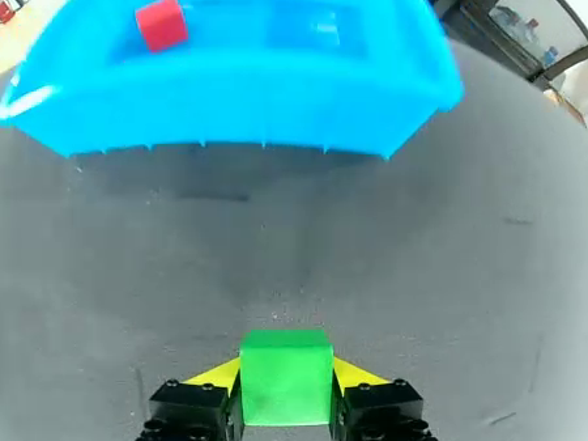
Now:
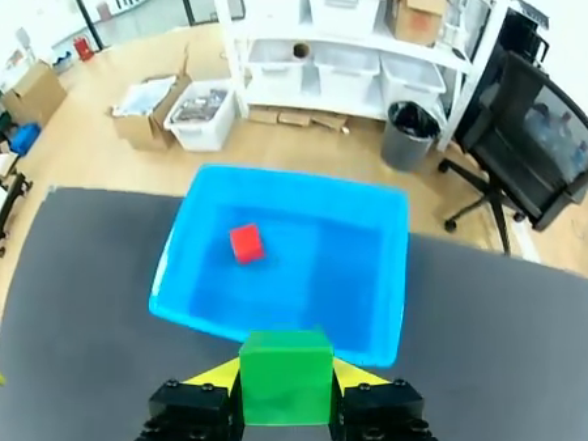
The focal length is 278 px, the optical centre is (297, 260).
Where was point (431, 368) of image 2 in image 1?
[475, 180]
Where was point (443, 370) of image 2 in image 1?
[490, 187]
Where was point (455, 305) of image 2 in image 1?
[478, 103]
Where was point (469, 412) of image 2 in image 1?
[532, 259]
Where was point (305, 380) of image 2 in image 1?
moved
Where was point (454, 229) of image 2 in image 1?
hidden
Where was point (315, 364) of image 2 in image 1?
moved
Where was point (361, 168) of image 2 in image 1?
hidden
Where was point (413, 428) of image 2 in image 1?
on the gripper
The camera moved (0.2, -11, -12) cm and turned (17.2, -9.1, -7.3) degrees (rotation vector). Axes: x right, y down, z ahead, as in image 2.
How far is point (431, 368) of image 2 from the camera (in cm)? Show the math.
Same point in image 1: (475, 180)
Lens distortion: too large to triangulate
Depth by eye: about 26.1 cm
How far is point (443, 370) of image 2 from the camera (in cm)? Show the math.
Same point in image 1: (490, 187)
Lens distortion: too large to triangulate
Depth by eye: about 25.9 cm
